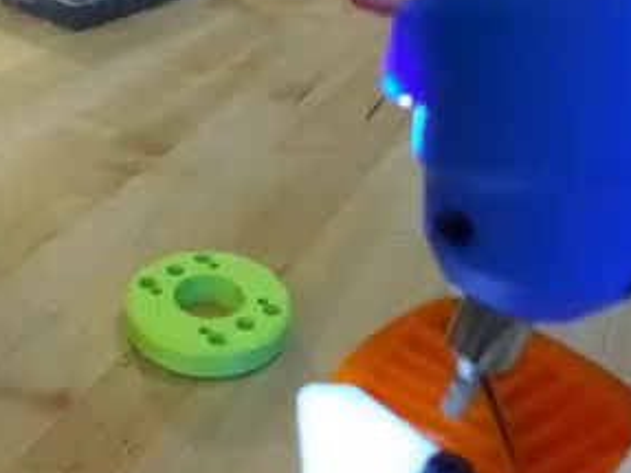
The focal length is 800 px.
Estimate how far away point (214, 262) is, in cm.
44.8
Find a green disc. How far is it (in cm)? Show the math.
Pixel: (207, 302)
Endpoints: (126, 314), (289, 314)
Span in pixels = 289 - 126 = 163 px
True span ≈ 8.4 cm
Depth = focal length * true span / span in pixels = 800 * 8.4 / 163 = 41.2 cm
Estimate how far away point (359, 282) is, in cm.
48.0
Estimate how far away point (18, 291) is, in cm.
44.3
